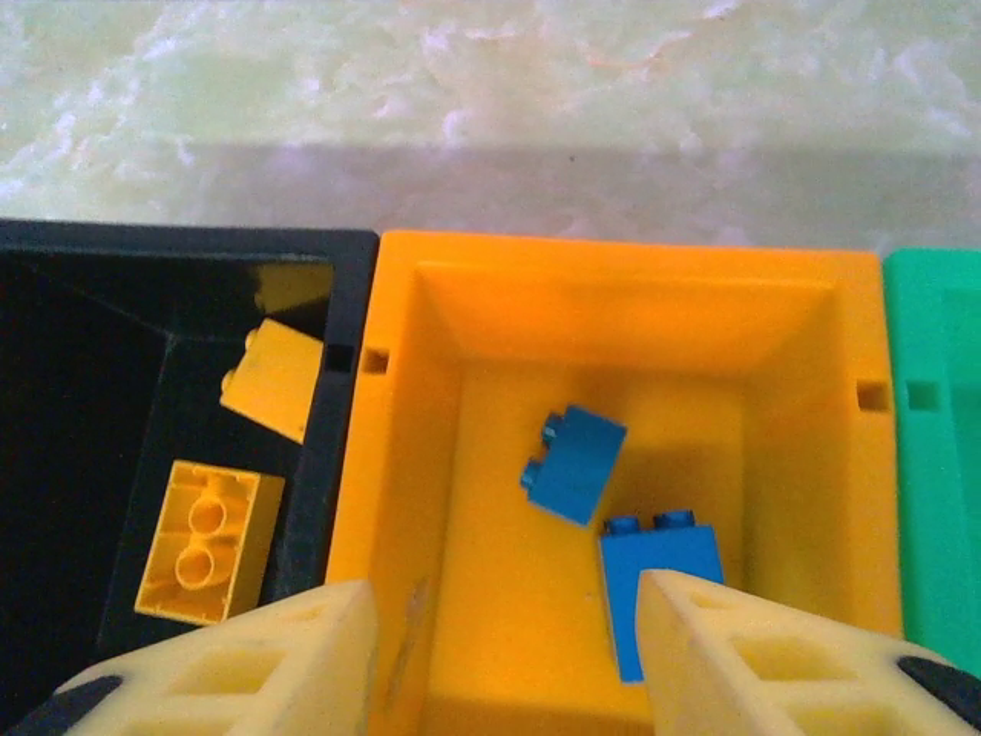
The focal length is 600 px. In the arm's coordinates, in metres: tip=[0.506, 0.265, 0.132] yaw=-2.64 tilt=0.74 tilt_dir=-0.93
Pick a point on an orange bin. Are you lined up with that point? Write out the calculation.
Orange bin: pixel (799, 307)
Where the gripper would land if it went straight down: (548, 575)
Offset right in the picture ~ 0.069 m
Offset up in the picture ~ 0.063 m
Picture right, in the arm's axes = (cos(yaw), sin(yaw)) = (cos(-2.64), sin(-2.64)) = (-0.877, -0.481)
Picture up, in the arm's axes = (-sin(yaw), cos(yaw)) = (0.481, -0.877)
Move = offset right * picture right + offset up * picture up = 0.069 * (-0.877, -0.481) + 0.063 * (0.481, -0.877) = (-0.030, -0.088) m
New position = tip + move = (0.506, 0.265) + (-0.030, -0.088) = (0.476, 0.177) m
Distance to move = sqrt((-0.030)**2 + (-0.088)**2) = 0.093 m
Lined up (within 0.02 m)? 0.093 >= 0.02, so no
